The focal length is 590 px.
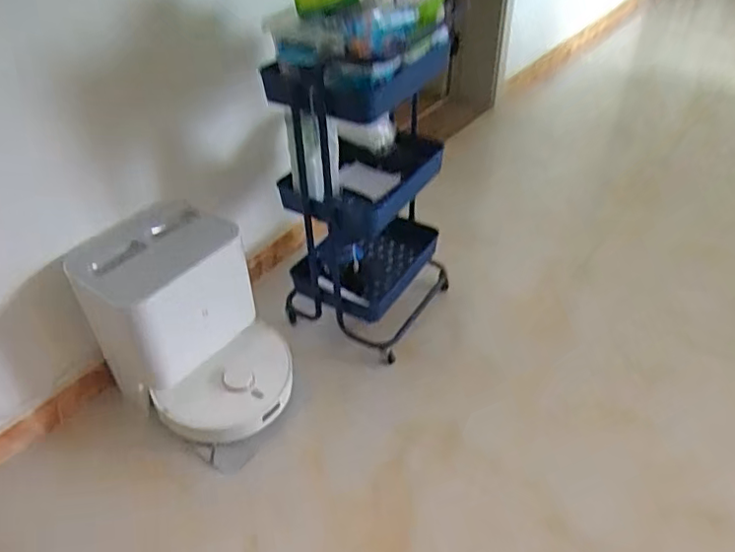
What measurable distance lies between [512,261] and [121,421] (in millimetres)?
1289

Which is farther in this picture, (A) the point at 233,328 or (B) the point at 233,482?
(A) the point at 233,328

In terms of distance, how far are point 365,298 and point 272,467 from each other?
472mm

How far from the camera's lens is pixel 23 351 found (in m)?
1.570

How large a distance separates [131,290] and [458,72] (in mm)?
2007

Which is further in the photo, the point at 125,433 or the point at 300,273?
the point at 300,273

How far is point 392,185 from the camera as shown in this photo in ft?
4.688

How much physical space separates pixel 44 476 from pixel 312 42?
111.7 cm

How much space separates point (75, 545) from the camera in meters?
1.268

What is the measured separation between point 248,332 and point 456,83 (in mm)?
1704

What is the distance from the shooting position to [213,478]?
1379 millimetres

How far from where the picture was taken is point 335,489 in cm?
138.7

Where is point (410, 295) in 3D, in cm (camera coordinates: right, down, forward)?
(11.6, 5.2, 160.5)

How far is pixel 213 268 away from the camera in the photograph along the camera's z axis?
4.489 ft

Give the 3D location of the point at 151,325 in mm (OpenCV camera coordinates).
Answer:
(-543, 125, 1491)

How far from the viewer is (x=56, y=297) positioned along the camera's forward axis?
146.4 centimetres

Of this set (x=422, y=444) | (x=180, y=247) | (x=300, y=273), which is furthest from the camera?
(x=300, y=273)

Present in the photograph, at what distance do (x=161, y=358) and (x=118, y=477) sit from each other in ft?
1.081

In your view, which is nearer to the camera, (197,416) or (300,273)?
(197,416)

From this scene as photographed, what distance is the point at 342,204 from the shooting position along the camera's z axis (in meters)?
1.444

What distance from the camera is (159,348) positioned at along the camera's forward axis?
155.2cm

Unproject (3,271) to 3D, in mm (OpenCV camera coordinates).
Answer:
(-911, -11, 1484)

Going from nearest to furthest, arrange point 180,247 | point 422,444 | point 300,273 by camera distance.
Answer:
point 180,247
point 422,444
point 300,273
